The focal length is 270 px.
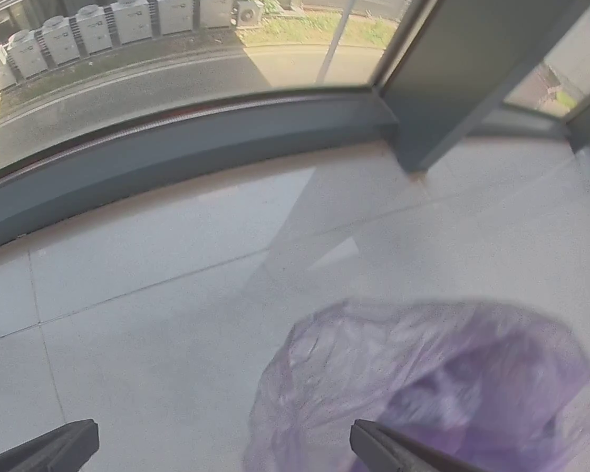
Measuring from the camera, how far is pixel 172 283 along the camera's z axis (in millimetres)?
320

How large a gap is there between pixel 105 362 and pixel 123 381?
0.109 ft

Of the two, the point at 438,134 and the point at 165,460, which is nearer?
the point at 165,460

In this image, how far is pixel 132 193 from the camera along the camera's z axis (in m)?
0.350

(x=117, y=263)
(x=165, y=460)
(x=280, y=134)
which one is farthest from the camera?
(x=280, y=134)

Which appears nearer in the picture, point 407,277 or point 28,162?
point 28,162

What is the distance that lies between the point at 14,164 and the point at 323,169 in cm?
49.1

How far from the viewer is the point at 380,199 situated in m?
0.501

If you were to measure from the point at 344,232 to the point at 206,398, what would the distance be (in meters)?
0.316

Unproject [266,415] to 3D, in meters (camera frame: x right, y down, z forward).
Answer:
(-0.025, 0.212, 0.283)

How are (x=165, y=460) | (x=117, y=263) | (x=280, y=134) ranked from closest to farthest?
(x=165, y=460) < (x=117, y=263) < (x=280, y=134)

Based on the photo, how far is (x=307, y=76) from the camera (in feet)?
1.570

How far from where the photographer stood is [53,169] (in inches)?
11.40

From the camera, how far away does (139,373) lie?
0.845 feet

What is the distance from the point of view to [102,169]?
31.0 centimetres

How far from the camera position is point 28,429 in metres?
0.176

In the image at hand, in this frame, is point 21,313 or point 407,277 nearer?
point 21,313

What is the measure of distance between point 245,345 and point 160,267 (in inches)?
5.94

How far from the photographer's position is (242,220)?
395 mm

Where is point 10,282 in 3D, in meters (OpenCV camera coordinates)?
(-0.383, 0.046, 0.241)

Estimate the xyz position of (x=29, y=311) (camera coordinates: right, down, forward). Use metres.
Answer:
(-0.337, 0.084, 0.236)

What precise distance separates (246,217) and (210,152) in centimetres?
10.5

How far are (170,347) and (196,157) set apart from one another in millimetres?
259
